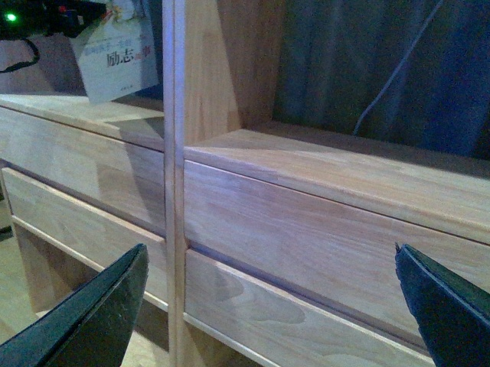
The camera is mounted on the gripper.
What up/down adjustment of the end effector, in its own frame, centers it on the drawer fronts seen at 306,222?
down 0.158 m
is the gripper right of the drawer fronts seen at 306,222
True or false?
false
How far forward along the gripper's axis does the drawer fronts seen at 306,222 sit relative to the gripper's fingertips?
about 0.229 m
